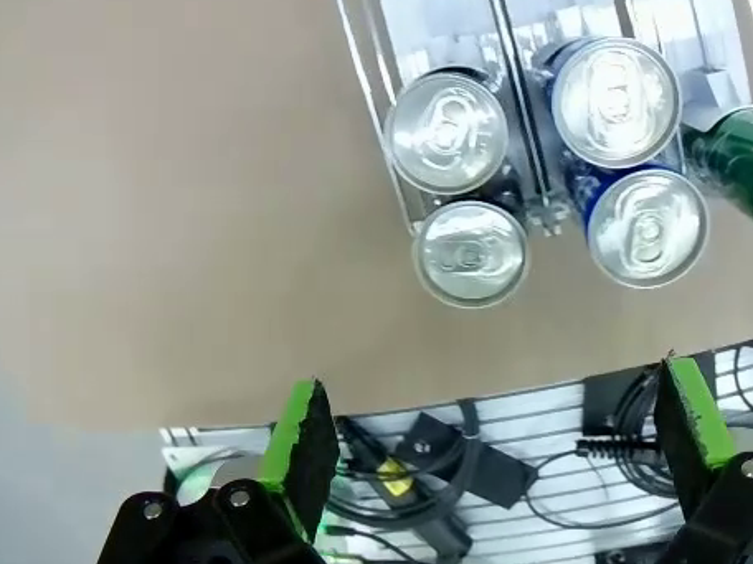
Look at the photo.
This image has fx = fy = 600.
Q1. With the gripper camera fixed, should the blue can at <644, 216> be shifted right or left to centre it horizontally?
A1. left

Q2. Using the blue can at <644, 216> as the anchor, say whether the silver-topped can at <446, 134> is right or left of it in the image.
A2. left

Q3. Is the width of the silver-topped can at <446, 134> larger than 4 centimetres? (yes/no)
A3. yes

